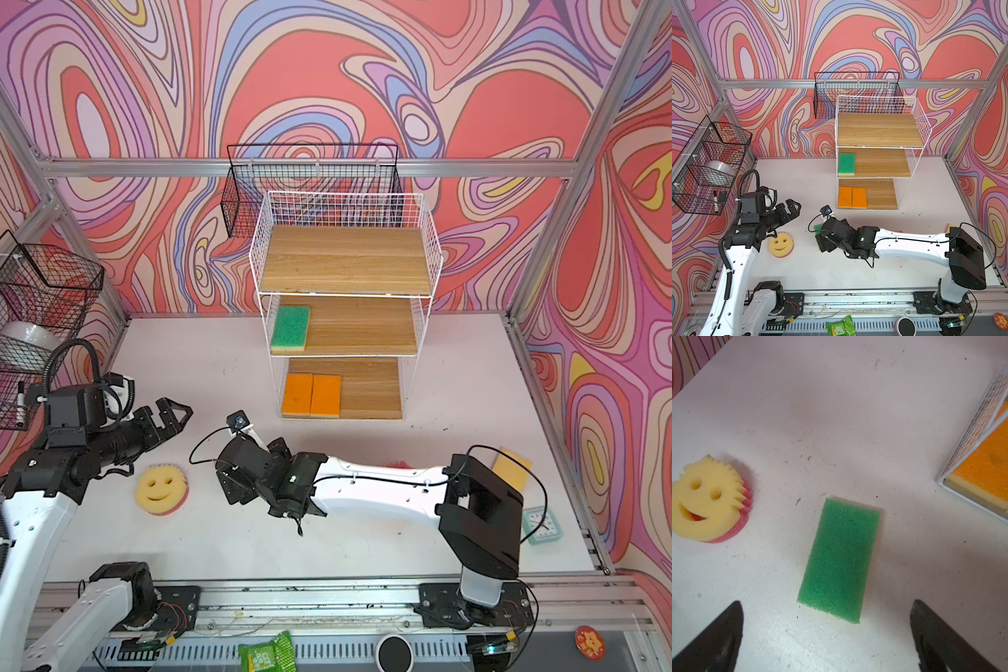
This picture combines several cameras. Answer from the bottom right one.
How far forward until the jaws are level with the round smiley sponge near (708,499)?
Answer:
15.2 cm
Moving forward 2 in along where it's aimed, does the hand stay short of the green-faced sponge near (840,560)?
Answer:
Yes
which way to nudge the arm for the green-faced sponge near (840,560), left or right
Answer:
Right
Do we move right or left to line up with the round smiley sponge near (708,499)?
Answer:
Left
